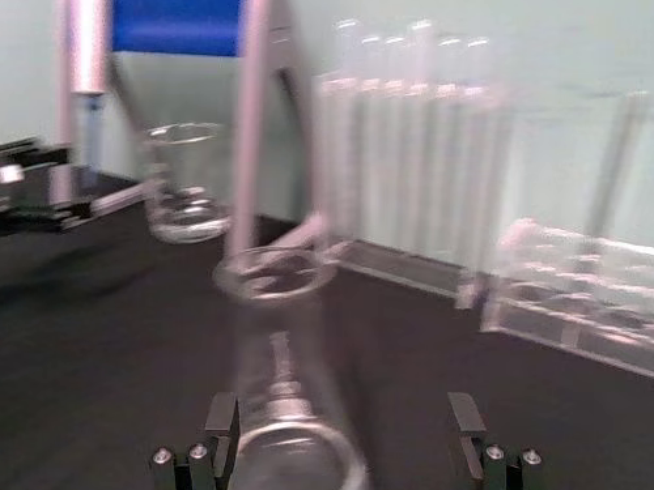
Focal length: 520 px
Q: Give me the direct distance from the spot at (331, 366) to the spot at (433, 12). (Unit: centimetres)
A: 31.4
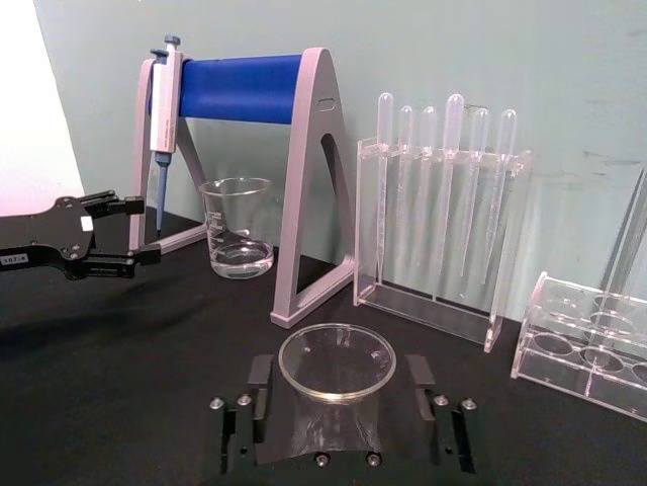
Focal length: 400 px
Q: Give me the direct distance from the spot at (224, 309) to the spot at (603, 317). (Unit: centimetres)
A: 38.8
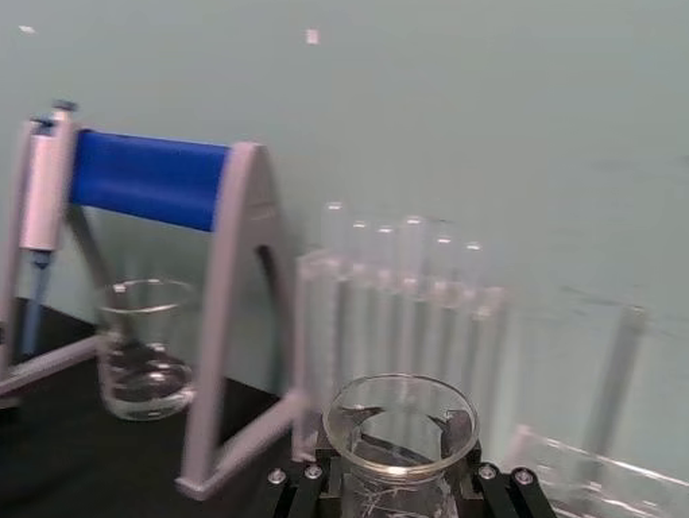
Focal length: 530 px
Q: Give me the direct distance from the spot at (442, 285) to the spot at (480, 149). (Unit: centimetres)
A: 10.8
